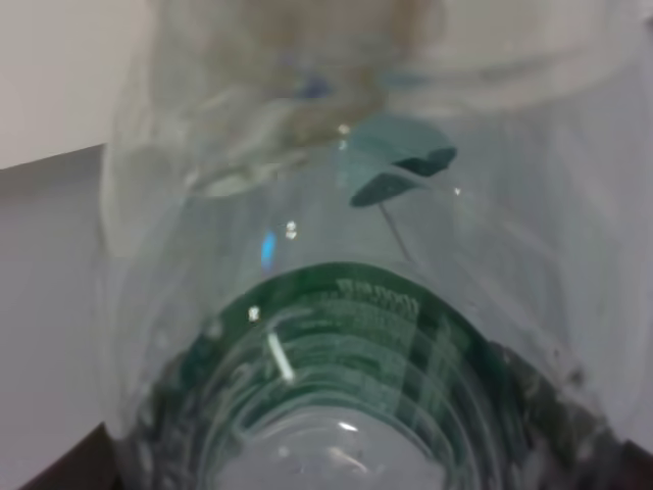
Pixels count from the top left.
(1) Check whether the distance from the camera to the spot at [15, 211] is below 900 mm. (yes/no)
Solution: Yes.
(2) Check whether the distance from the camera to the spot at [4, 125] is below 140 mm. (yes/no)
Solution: No.
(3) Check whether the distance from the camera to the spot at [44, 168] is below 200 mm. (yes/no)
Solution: No.
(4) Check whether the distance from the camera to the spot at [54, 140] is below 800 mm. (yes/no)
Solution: Yes.
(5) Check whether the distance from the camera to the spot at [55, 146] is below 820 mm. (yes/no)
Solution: Yes.
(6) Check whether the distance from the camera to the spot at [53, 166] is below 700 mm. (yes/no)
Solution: Yes.
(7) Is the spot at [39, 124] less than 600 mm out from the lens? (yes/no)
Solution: Yes.
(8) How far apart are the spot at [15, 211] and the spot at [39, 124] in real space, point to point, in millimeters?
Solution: Estimated: 106 mm.
